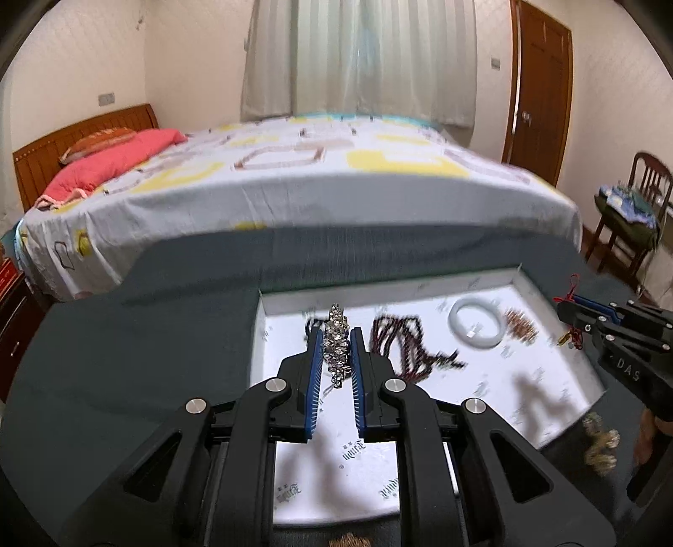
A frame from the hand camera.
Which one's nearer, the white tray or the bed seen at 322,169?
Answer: the white tray
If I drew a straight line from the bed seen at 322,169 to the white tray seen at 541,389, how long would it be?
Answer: 47.9 centimetres
